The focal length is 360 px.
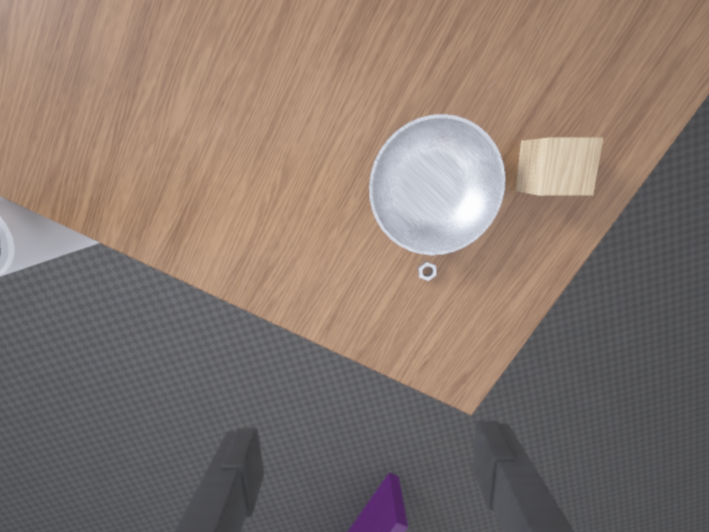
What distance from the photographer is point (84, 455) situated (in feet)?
4.160

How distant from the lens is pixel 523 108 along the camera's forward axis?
0.377m

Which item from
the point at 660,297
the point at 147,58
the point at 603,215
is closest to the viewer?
the point at 147,58

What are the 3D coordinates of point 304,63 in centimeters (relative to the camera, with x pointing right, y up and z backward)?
(-4.9, 19.7, -35.8)

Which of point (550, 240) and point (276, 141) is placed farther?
point (550, 240)

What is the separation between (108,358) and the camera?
116.9 centimetres

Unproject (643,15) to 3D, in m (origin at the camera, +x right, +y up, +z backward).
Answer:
(0.286, 0.247, -0.357)

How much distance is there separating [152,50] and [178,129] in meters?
0.072

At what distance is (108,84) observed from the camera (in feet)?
1.172

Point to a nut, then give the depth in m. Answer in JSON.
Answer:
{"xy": [429, 274], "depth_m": 0.417}

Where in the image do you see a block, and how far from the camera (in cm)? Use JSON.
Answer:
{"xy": [558, 166], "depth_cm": 34.2}

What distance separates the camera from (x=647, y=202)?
109.1cm

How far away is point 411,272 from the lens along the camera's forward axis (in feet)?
1.383

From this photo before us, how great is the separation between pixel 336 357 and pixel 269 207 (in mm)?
884

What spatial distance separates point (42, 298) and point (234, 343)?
1.905ft

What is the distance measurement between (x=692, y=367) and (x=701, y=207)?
57.8 centimetres

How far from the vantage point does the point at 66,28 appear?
343 millimetres

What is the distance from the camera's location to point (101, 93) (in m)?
0.359

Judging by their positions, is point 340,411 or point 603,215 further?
point 340,411

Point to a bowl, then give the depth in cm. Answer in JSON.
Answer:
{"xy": [436, 184], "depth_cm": 39.1}
